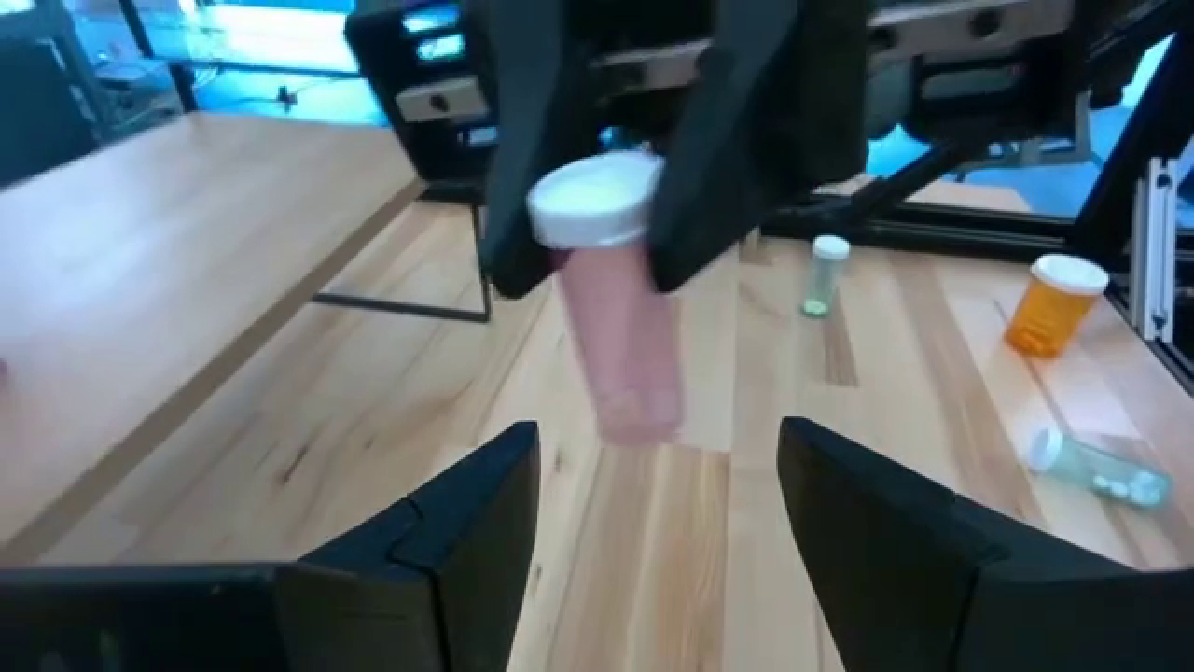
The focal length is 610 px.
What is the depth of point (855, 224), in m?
0.585
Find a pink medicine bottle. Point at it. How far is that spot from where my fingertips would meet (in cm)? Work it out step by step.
Where the fingertips would meet: at (659, 447), depth ≈ 11.0 cm
Pink medicine bottle: at (590, 198), depth ≈ 10.7 cm
Forward = object depth − fingertip depth = 10.7 − 11.0 = -0.3 cm
Right of the fingertips ≈ -1.2 cm
Down from the fingertips ≈ -4.4 cm
Total distance = √(forward² + right² + down²) = √((-0.3)² + (-1.2)² + (-4.4)²) = 4.6 cm
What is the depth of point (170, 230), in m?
0.280
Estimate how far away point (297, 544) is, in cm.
31.8
